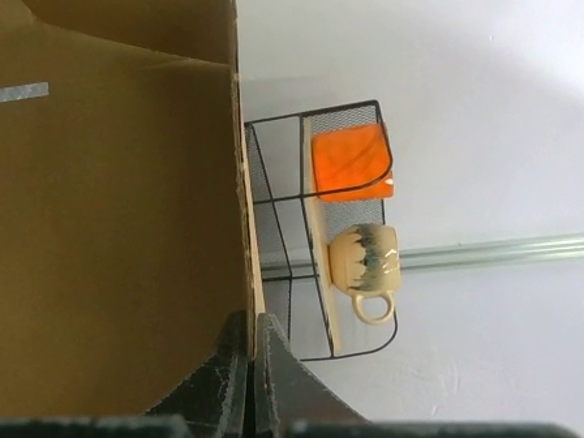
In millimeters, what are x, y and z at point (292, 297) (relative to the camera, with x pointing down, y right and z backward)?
(126, 0, -806)

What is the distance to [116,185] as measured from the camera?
16.5cm

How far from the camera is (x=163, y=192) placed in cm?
16.5

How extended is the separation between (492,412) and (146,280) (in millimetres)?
625

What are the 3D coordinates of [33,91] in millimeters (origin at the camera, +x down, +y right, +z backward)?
(-41, -84, -163)

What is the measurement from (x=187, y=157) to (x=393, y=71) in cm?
55.3

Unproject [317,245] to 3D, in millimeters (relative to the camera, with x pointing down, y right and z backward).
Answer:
(31, 28, -575)

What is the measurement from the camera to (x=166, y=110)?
0.545 ft

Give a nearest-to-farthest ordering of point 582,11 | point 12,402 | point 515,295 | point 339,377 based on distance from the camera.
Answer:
point 12,402 < point 582,11 < point 339,377 < point 515,295

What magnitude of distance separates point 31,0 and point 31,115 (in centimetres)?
3.6

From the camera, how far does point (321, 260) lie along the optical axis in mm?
604

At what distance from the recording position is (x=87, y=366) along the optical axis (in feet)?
0.49

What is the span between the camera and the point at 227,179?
6.21 inches

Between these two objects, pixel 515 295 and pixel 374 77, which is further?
pixel 515 295

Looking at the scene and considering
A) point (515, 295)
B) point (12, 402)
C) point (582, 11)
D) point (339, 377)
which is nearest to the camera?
point (12, 402)

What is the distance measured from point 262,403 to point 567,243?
2.869ft

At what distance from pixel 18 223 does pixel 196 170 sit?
58mm

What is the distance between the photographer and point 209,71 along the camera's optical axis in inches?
6.31

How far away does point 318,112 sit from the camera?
24.72 inches

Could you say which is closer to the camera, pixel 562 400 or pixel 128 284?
pixel 128 284

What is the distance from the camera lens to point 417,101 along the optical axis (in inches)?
27.24

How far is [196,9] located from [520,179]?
718 mm

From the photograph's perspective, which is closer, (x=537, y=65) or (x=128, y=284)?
(x=128, y=284)
